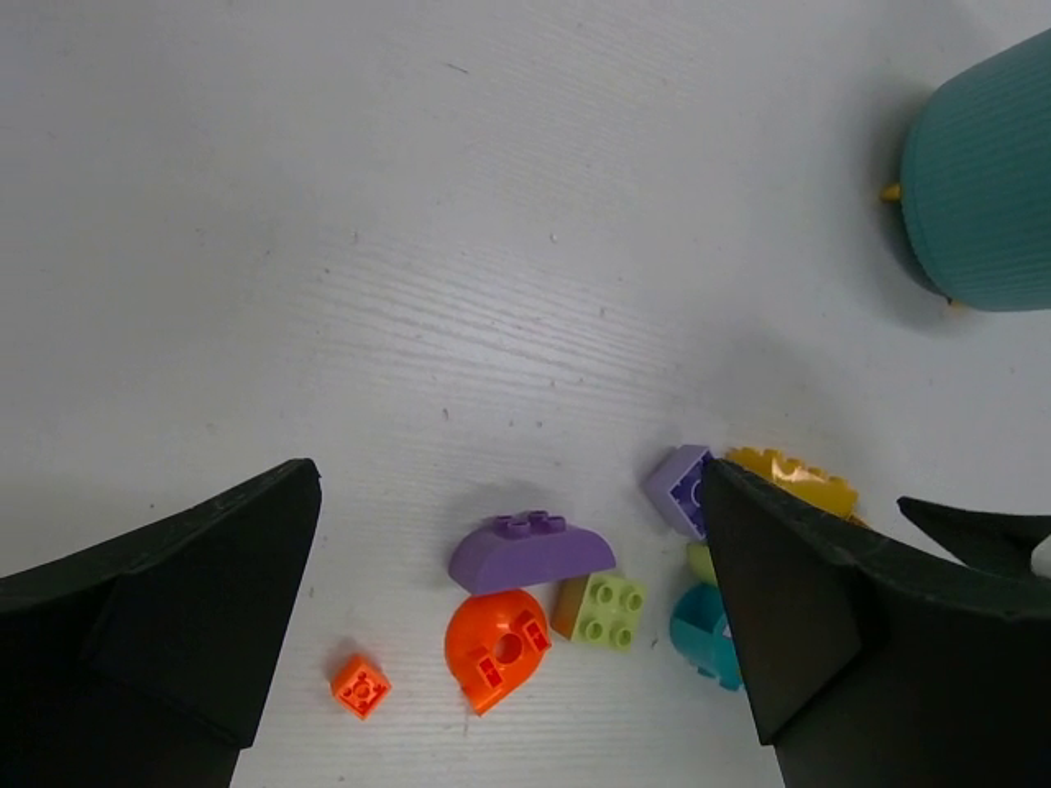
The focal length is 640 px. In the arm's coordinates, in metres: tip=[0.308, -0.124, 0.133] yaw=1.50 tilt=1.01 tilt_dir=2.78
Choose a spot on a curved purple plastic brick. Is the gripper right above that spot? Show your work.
Curved purple plastic brick: at (531, 549)
Going straight down, the gripper lands at: (391, 458)
Offset right in the image ≈ 0.050 m
Offset up in the image ≈ -0.037 m
Image right, in the arm's axes = (cos(yaw), sin(yaw)) = (cos(1.50), sin(1.50)) = (0.071, 0.997)
Image up, in the arm's axes = (-sin(yaw), cos(yaw)) = (-0.997, 0.071)
Move = offset right × image right + offset up × image up = 0.050 × (0.071, 0.997) + (-0.037) × (-0.997, 0.071) = (0.040, 0.047) m
Goal = tip + move = (0.308, -0.124) + (0.040, 0.047) = (0.348, -0.077) m
Length of the move = √(0.040² + 0.047²) = 0.062 m
Lined up (within 0.02 m)? 0.062 ≥ 0.02, so no
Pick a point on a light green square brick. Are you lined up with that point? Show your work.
Light green square brick: at (600, 606)
Going straight down, the gripper lands at: (391, 458)
Offset right in the image ≈ 0.089 m
Offset up in the image ≈ -0.066 m
Image right, in the arm's axes = (cos(yaw), sin(yaw)) = (cos(1.50), sin(1.50)) = (0.071, 0.997)
Image up, in the arm's axes = (-sin(yaw), cos(yaw)) = (-0.997, 0.071)
Move = offset right × image right + offset up × image up = 0.089 × (0.071, 0.997) + (-0.066) × (-0.997, 0.071) = (0.072, 0.084) m
Goal = tip + move = (0.308, -0.124) + (0.072, 0.084) = (0.380, -0.040) m
Length of the move = √(0.072² + 0.084²) = 0.111 m
Lined up (within 0.02 m)? 0.111 ≥ 0.02, so no
